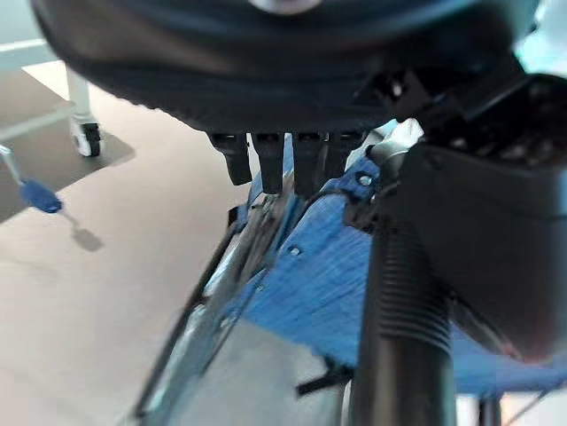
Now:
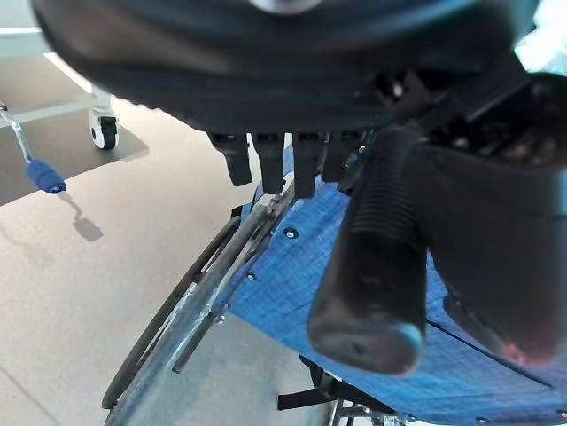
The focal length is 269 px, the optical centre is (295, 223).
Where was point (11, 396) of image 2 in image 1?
[40, 410]
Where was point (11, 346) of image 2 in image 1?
[32, 363]
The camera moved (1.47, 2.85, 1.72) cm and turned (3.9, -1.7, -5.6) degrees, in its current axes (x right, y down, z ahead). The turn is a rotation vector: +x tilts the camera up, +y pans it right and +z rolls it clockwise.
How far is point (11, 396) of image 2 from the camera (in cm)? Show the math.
Match in image 1: (40, 410)
Lens distortion: too large to triangulate
Depth by eye: about 50.3 cm
